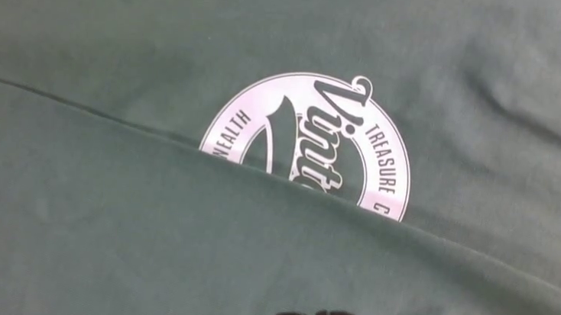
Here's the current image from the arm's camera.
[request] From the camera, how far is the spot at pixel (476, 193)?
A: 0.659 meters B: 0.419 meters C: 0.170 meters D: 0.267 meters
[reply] D
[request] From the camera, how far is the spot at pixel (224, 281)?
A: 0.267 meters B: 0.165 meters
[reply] A
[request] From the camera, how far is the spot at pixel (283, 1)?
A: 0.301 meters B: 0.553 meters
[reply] A
